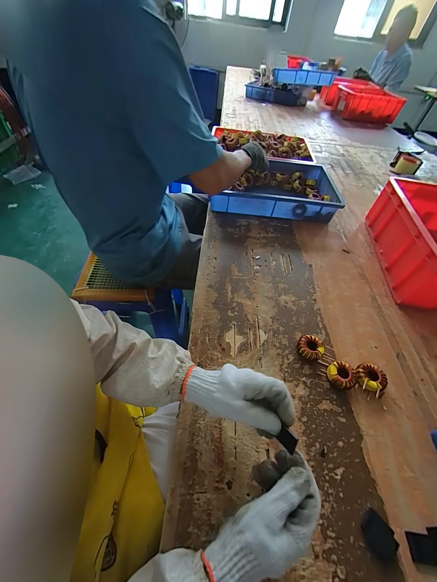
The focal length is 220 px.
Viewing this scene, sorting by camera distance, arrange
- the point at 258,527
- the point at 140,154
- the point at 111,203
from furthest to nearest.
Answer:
the point at 111,203 > the point at 140,154 > the point at 258,527

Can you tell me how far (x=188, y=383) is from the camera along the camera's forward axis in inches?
12.13

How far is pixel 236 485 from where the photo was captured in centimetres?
31.5

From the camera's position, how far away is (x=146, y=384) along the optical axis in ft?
1.000

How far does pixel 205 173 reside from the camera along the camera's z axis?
48.4 centimetres

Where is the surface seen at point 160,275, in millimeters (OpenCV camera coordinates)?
(-171, -45, 654)

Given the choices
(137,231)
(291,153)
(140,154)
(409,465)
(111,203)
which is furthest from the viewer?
(291,153)

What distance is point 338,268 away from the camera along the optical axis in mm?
622

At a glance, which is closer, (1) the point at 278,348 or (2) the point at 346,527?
(2) the point at 346,527

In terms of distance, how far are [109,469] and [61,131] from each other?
2.087 ft

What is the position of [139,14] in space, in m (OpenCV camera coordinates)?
(-0.127, -0.447, 0.357)

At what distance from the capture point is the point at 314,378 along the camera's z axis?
422 millimetres

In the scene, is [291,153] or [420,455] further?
[291,153]

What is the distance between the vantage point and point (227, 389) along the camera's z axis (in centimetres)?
29.3

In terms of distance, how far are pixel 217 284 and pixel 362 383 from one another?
355 millimetres

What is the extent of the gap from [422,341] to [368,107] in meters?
1.991

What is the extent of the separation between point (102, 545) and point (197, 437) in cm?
16.0

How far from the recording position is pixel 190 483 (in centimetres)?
31.2

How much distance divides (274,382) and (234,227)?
514mm

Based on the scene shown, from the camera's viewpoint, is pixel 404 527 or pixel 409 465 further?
pixel 409 465

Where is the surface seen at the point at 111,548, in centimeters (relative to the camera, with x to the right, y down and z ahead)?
(-14.1, 34.2, 29.4)

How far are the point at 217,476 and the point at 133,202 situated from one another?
0.647 m

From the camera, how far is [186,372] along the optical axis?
0.319 meters
